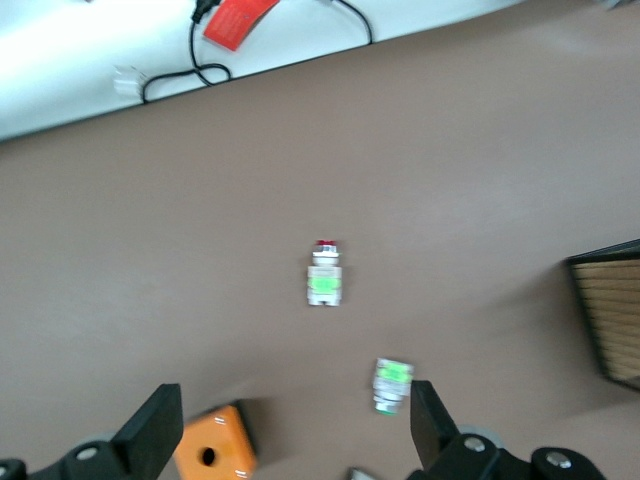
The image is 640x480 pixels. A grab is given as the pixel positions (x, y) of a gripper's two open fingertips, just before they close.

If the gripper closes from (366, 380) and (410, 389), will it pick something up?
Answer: Yes

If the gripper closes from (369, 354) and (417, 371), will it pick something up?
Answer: Yes

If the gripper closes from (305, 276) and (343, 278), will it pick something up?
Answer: Yes

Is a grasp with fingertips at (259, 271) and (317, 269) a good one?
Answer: No

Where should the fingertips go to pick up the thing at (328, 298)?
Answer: [[303, 271], [346, 272]]

